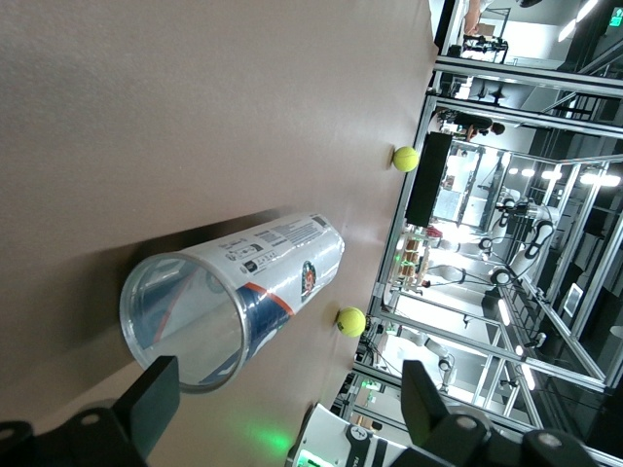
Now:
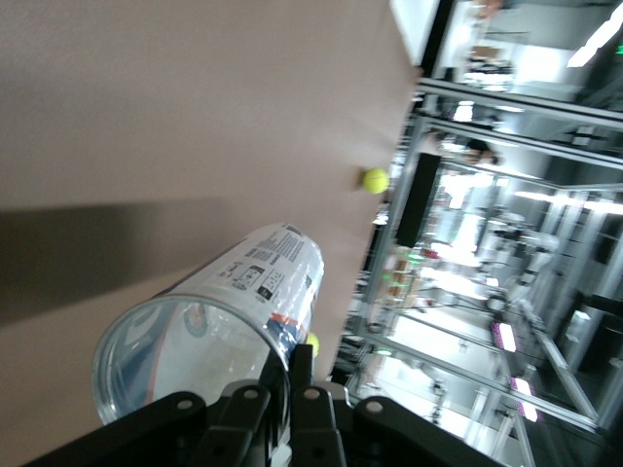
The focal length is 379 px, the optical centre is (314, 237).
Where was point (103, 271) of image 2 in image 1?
hidden
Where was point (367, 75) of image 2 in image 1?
[406, 54]
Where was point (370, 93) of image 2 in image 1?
[405, 72]
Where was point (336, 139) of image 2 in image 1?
[382, 118]
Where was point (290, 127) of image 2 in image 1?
[360, 105]
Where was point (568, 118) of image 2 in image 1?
[585, 90]
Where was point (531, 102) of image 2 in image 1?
[548, 76]
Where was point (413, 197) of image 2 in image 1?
[422, 176]
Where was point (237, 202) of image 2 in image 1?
[324, 178]
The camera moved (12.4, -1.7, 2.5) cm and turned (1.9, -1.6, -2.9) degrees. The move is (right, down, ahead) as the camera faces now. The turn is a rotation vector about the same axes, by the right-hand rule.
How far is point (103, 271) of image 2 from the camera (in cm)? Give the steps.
Same point in image 1: hidden, so can't triangulate
Estimated depth ~ 30.6 cm
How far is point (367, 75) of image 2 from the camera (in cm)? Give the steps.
Same point in image 1: (406, 54)
Lens distortion: small
Without the rotation = (406, 54) rotated by (-1.9, 1.6, 2.9) degrees = (425, 73)
Parallax in x = 425 - 367 = 58 px
Pixels from centre = 425 - 314 = 111 px
Depth = (focal length * move right - pixels from centre * move ahead) / parallax = (379 * 12.4 - 111 * 2.5) / 58 = (4699.6 - 277.5) / 58 = 4422.1 / 58 = 76.2 cm
